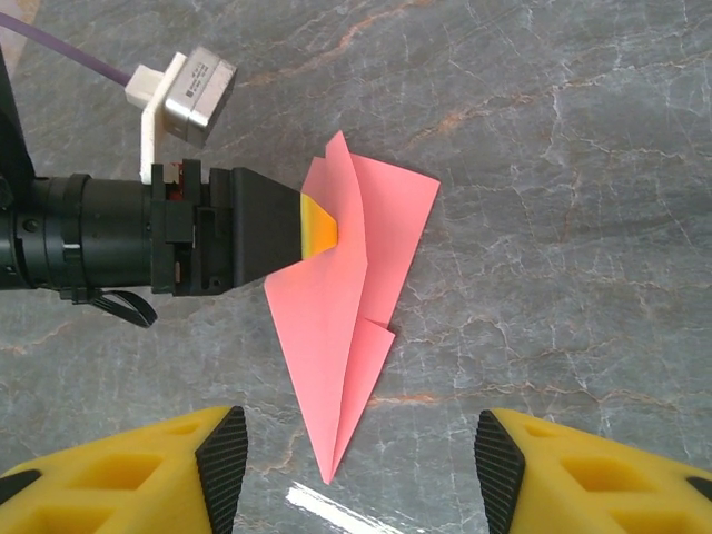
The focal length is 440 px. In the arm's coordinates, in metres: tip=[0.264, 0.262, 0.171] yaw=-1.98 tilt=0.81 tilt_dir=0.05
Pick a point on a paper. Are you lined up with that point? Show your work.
Paper: at (332, 300)
Going straight down, the gripper lands at: (484, 395)
Offset right in the picture ≈ -0.090 m
Offset up in the picture ≈ 0.057 m
Picture right, in the arm's axes = (cos(yaw), sin(yaw)) = (cos(-1.98), sin(-1.98)) = (-0.398, -0.917)
Picture up, in the arm's axes = (-sin(yaw), cos(yaw)) = (0.917, -0.398)
Move = offset right × picture right + offset up × picture up = -0.090 × (-0.398, -0.917) + 0.057 × (0.917, -0.398) = (0.088, 0.060) m
Target = tip + move = (0.264, 0.262) + (0.088, 0.060) = (0.352, 0.322) m
Distance to move = √(0.088² + 0.060²) = 0.107 m
Lined up (within 0.02 m)? 0.107 ≥ 0.02, so no
